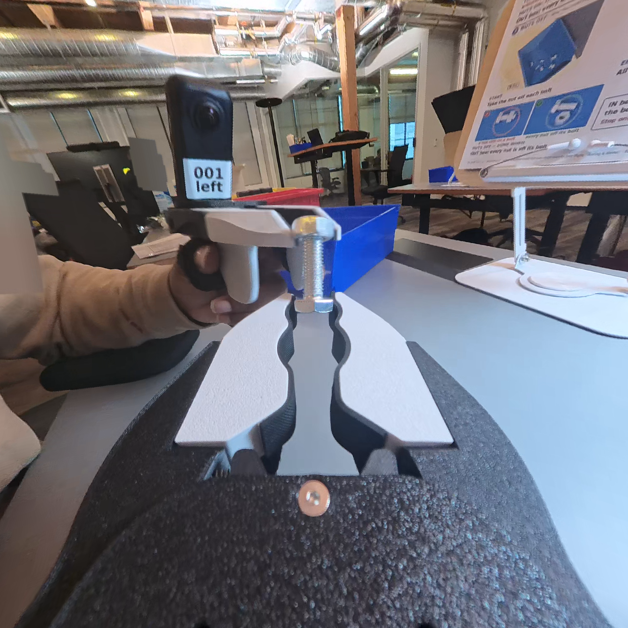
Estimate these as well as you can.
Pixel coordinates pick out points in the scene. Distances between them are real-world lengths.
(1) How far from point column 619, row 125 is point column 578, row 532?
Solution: 1.2 ft
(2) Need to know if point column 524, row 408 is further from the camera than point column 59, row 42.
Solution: No
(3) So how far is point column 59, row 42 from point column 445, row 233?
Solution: 18.7 ft
